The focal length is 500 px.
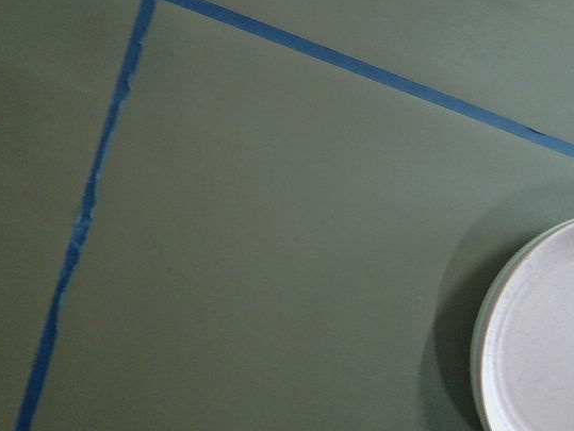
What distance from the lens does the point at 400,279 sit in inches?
14.78

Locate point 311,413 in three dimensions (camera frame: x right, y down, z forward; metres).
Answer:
(0.018, 0.147, 0.366)

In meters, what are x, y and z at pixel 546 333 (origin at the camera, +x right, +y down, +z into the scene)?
(0.205, 0.093, 0.386)

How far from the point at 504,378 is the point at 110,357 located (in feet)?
0.960

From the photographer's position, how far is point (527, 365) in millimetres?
383

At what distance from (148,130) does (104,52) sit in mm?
58

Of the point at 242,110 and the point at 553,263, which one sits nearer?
the point at 242,110

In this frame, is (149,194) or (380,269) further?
(380,269)

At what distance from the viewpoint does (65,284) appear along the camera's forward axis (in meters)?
0.335

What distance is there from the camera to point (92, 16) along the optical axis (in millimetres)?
333

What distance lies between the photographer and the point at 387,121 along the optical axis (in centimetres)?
37.0

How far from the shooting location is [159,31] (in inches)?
13.41

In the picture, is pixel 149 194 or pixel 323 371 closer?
pixel 149 194

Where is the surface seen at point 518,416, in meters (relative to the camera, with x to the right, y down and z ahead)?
(0.179, 0.156, 0.380)

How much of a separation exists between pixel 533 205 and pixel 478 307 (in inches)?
3.62

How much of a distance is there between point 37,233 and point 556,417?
16.20 inches

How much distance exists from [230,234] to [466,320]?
19.7cm

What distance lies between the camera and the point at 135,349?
13.53 inches

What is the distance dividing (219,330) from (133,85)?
18.0cm

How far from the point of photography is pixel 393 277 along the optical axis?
37.4 cm

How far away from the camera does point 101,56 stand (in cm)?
33.5
